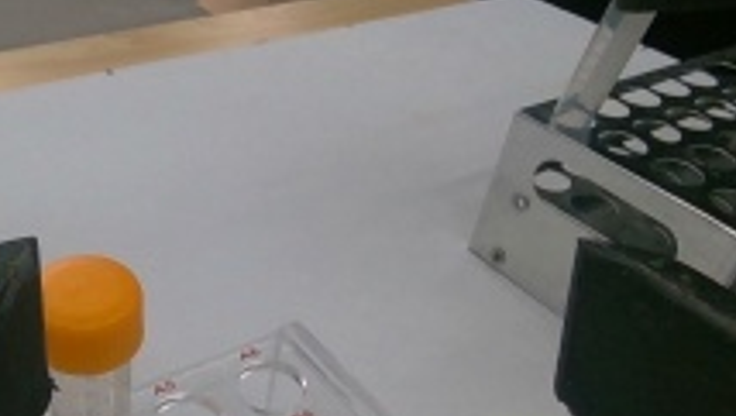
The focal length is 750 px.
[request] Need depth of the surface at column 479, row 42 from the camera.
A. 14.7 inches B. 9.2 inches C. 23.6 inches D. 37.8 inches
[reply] C.
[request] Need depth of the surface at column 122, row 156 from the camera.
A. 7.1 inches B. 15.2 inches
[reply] B.
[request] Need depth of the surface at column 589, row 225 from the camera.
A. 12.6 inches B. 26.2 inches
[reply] A.
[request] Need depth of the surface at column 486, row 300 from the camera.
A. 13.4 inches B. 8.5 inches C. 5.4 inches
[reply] A.
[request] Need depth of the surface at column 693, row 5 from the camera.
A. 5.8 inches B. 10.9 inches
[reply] B.
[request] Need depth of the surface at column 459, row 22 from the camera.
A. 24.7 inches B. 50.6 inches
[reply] A.
